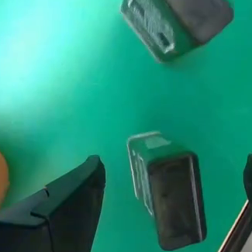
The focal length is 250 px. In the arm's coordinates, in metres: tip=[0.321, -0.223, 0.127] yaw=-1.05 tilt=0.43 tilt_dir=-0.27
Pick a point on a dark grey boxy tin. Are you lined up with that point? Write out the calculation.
Dark grey boxy tin: pixel (164, 191)
Where the gripper would land: (145, 153)
Error right in the image ≈ 0.007 m
Error up in the image ≈ -0.020 m
Image right, in the arm's axes = (cos(yaw), sin(yaw)) = (cos(-1.05), sin(-1.05)) = (0.498, -0.867)
Image up, in the arm's axes = (-sin(yaw), cos(yaw)) = (0.867, 0.498)
Move = error right × image right + error up × image up = 0.007 × (0.498, -0.867) + (-0.020) × (0.867, 0.498) = (-0.014, -0.016) m
Target = tip + move = (0.321, -0.223) + (-0.014, -0.016) = (0.307, -0.239) m
Distance to move = √((-0.014)² + (-0.016)²) = 0.021 m
Lined up (within 0.02 m)? 0.021 ≥ 0.02, so no
